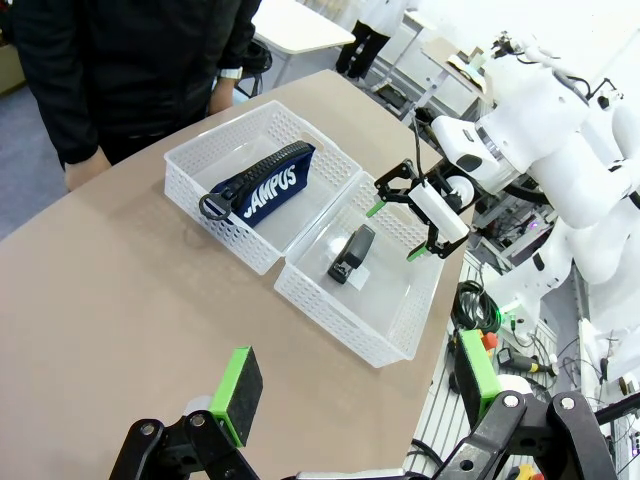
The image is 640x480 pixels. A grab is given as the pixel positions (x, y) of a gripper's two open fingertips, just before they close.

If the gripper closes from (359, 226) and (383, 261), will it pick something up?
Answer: No

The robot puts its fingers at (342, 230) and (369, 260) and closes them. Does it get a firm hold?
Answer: Yes

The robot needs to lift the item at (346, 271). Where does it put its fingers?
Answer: [[332, 240], [367, 270]]

